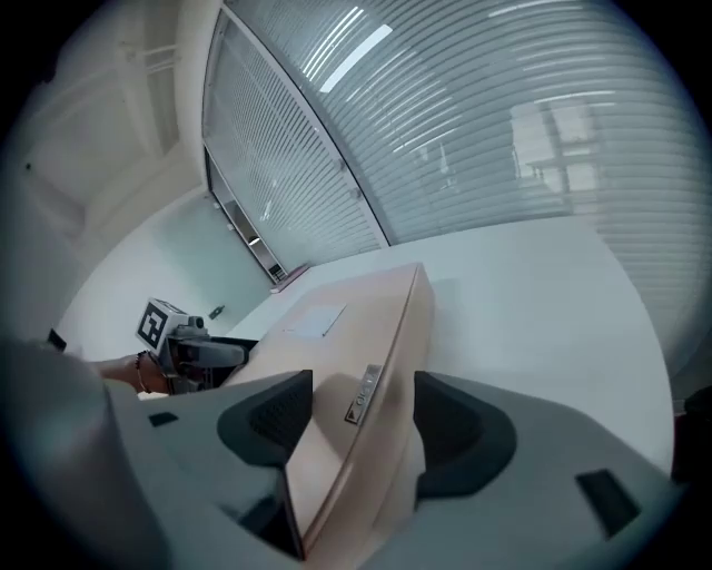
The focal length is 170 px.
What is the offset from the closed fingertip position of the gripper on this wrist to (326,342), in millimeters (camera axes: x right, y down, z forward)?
(-22, -2, 41)

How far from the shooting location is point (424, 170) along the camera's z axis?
336 millimetres

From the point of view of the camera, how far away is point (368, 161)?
15.80 inches

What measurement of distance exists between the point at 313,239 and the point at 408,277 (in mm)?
733

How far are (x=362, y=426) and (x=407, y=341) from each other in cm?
7.2

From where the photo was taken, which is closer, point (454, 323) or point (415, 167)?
point (454, 323)

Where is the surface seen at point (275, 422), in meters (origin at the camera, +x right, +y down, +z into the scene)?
(-0.037, 0.060, 0.058)

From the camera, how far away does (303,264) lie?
3.316ft

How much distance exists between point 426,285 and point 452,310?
0.149 ft

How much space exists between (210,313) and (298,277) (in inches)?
66.49

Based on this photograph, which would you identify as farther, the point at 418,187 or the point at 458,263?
the point at 418,187

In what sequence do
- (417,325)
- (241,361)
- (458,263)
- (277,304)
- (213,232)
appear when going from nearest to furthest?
(417,325), (241,361), (458,263), (277,304), (213,232)

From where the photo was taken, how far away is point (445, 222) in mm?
385

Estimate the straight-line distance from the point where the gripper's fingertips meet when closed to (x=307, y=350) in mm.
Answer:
45

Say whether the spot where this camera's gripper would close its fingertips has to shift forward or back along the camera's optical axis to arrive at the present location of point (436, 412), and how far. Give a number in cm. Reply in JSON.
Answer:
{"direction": "back", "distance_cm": 4.1}

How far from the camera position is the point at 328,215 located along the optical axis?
0.637m

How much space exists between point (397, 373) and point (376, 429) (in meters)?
0.039

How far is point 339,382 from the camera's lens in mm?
107

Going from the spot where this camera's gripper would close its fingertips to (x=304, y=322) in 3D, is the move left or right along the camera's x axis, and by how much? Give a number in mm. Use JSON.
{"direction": "left", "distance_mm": 57}

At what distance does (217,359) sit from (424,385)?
0.229 metres

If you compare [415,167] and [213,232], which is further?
[213,232]

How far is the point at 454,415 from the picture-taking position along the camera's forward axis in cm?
5.5

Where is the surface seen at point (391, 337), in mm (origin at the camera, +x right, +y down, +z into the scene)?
(25, 39, 122)

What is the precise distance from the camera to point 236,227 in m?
1.847

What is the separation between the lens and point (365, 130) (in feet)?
1.125

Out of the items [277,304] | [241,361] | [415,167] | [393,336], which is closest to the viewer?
[393,336]

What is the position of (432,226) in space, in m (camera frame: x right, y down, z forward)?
(0.201, -0.162, 0.418)
